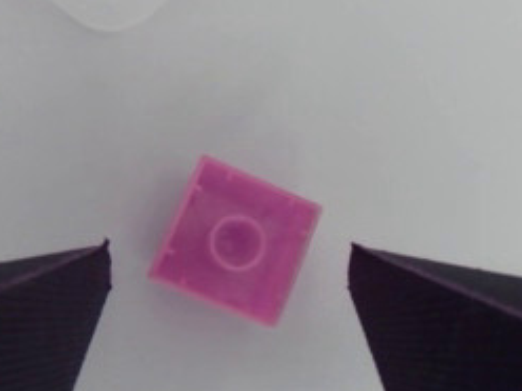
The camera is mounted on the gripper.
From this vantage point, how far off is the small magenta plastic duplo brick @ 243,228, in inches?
About 4.3in from the camera.
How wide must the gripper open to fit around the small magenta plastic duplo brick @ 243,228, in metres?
0.031m
